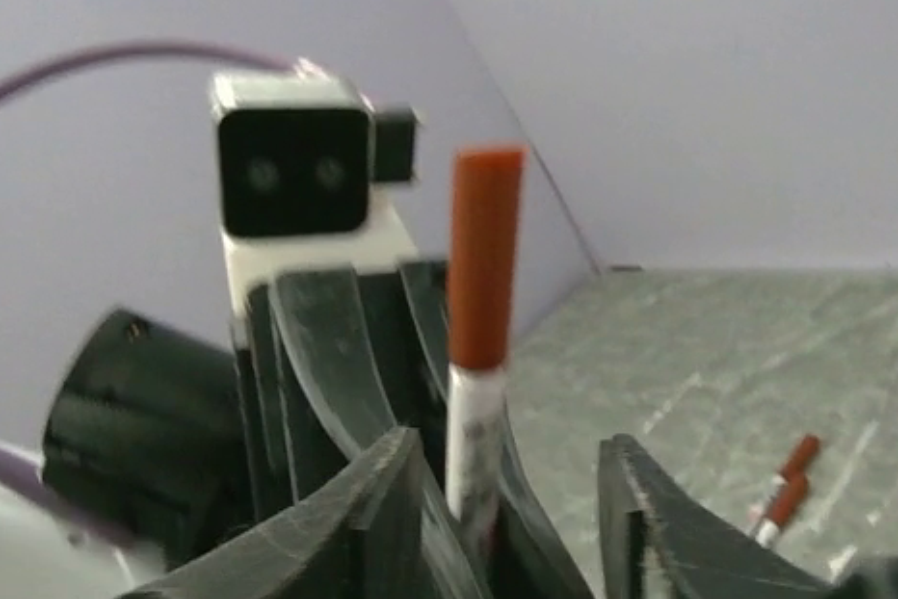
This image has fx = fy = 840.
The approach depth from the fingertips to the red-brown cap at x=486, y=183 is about 1.1 inches.
